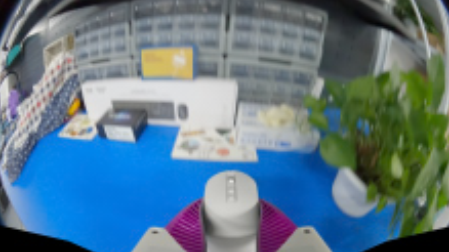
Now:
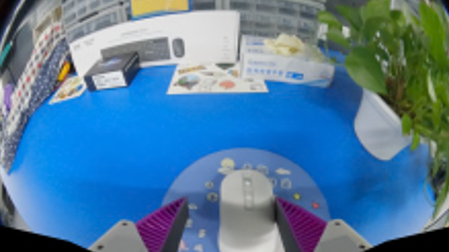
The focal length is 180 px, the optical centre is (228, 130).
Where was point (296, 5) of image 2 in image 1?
[290, 73]
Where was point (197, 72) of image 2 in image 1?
[198, 137]
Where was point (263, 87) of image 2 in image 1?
[254, 155]
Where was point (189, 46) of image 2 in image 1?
[192, 111]
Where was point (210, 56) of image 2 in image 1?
[210, 121]
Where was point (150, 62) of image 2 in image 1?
[157, 120]
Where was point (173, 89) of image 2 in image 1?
[176, 152]
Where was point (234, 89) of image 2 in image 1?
[229, 156]
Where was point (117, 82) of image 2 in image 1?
[127, 138]
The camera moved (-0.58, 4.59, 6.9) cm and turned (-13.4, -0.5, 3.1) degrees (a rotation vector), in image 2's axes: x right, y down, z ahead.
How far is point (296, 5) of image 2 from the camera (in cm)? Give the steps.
In image 1: (290, 73)
Lens distortion: too large to triangulate
Estimated depth: about 36.4 cm
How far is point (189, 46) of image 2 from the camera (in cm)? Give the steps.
In image 1: (192, 111)
Lens distortion: too large to triangulate
Estimated depth: about 39.8 cm
